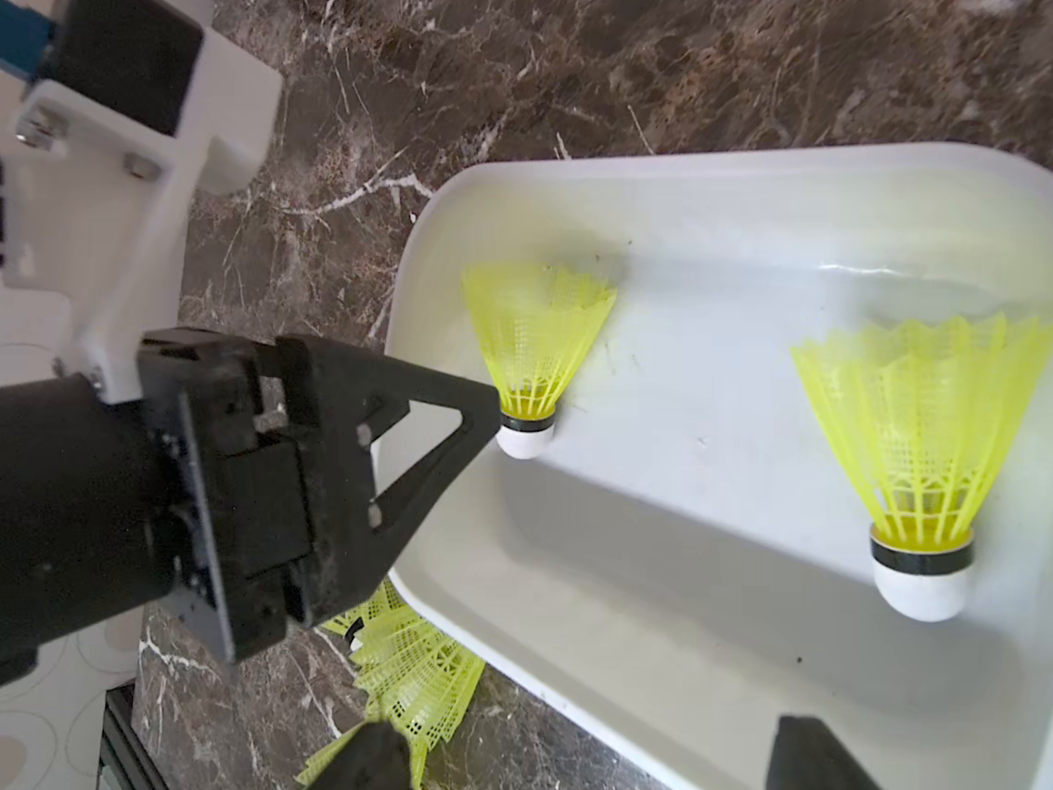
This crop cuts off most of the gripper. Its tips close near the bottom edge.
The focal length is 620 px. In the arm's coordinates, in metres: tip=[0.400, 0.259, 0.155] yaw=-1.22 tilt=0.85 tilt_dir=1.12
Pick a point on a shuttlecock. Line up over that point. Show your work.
Shuttlecock: pixel (918, 393)
Going straight down, the gripper lands at: (856, 601)
Offset right in the image ≈ 0.030 m
Offset up in the image ≈ 0.057 m
Image right, in the arm's axes = (cos(yaw), sin(yaw)) = (cos(-1.22), sin(-1.22)) = (0.344, -0.939)
Image up, in the arm's axes = (-sin(yaw), cos(yaw)) = (0.939, 0.344)
Move = offset right × image right + offset up × image up = 0.030 × (0.344, -0.939) + 0.057 × (0.939, 0.344) = (0.064, -0.009) m
New position = tip + move = (0.400, 0.259) + (0.064, -0.009) = (0.464, 0.250) m
Length of the move = √(0.064² + (-0.009)²) = 0.065 m
Lined up before moving (within 0.02 m)? 0.065 ≥ 0.02, so no
